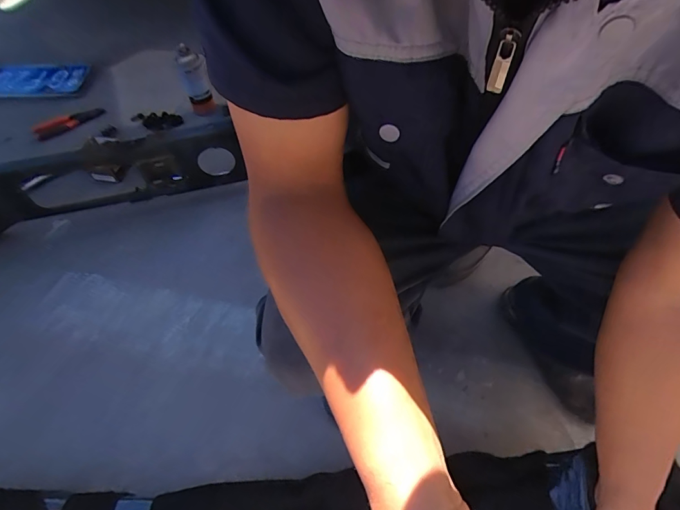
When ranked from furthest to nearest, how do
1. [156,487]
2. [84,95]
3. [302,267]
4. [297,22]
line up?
[84,95]
[156,487]
[302,267]
[297,22]

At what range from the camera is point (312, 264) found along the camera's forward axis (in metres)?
0.266

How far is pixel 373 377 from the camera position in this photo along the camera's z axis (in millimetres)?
235

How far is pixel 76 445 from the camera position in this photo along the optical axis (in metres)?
0.669

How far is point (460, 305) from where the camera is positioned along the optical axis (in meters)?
0.787

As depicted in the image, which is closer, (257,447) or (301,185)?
(301,185)

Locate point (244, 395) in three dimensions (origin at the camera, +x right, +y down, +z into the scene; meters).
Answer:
(-0.172, 0.253, 0.724)

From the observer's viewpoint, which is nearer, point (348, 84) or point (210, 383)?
point (348, 84)

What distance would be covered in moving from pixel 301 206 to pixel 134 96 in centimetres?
119.3

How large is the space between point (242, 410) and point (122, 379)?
0.750 ft

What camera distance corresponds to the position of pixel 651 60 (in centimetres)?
22.8

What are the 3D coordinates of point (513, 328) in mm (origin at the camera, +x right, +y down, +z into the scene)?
(320, 135, 741)

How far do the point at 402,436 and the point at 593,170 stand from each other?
0.212 m

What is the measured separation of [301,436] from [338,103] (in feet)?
1.902

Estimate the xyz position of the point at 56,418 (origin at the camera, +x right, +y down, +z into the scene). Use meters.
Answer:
(-0.500, 0.288, 0.710)

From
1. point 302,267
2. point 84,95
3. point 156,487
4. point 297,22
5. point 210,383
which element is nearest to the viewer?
point 297,22

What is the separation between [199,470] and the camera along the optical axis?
0.648 metres

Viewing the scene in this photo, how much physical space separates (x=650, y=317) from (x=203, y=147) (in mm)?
802

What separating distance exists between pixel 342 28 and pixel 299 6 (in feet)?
0.096

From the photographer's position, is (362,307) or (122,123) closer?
(362,307)

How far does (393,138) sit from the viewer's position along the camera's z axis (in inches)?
10.70

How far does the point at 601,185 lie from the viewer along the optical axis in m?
0.283

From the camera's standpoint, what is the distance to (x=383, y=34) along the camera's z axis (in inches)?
8.62
